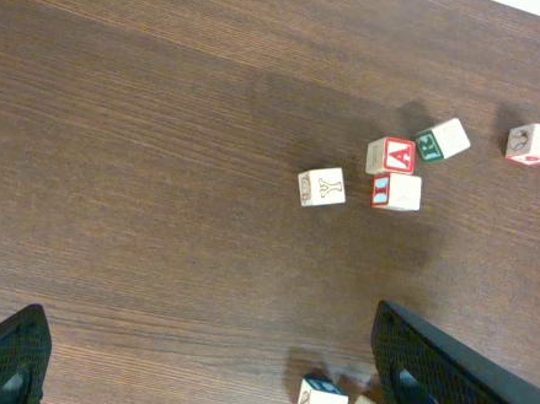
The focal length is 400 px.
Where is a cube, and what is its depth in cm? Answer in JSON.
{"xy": [443, 140], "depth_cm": 36.6}
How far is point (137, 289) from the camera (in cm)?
34.5
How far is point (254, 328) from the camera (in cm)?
35.6
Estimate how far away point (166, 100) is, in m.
0.366
